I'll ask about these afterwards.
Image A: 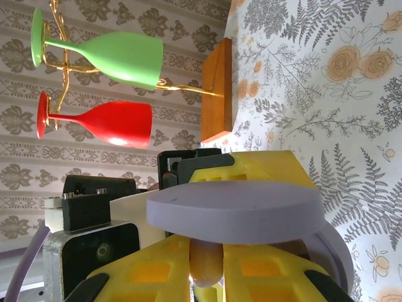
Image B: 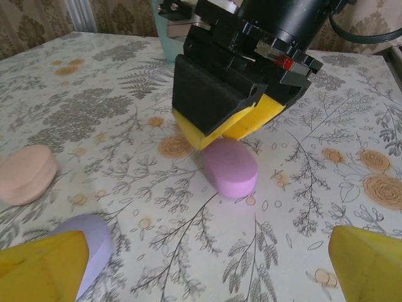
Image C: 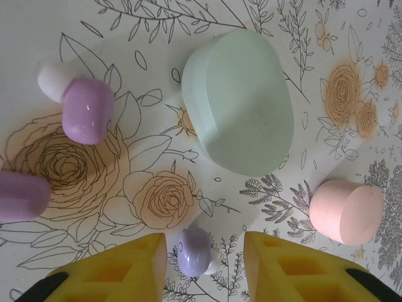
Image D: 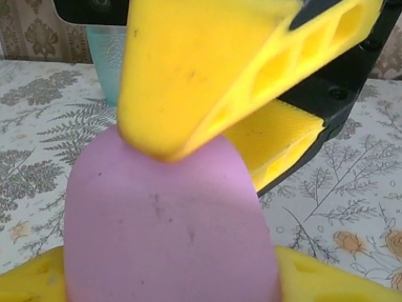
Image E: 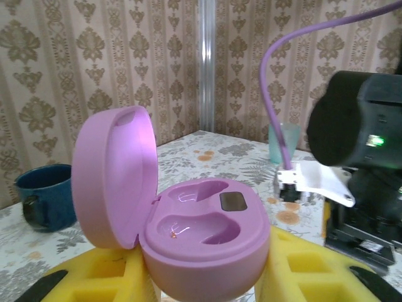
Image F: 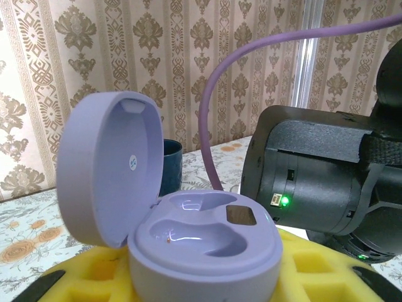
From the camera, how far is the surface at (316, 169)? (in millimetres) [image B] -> 234 mm
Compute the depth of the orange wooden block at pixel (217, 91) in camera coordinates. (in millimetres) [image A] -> 541 mm
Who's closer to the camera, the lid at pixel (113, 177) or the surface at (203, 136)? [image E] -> the lid at pixel (113, 177)
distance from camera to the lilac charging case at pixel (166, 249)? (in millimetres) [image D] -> 74 mm
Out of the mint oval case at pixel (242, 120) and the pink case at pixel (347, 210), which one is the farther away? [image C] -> the pink case
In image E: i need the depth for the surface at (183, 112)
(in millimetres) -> 864 mm
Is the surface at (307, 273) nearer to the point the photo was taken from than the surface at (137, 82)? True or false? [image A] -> true
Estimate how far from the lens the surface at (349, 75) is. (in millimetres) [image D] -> 141 mm
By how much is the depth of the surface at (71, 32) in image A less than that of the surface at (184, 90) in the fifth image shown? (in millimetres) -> 305 mm
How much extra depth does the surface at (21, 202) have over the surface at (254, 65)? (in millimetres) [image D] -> 280 mm
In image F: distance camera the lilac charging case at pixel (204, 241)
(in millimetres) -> 63 mm
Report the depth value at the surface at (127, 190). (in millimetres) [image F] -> 80 mm
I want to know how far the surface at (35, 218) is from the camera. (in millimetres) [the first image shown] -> 637 mm
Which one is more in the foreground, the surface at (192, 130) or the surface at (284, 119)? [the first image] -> the surface at (284, 119)
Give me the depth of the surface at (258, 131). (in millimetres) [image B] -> 282 mm
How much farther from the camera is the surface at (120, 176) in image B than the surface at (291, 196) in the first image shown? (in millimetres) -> 171 mm
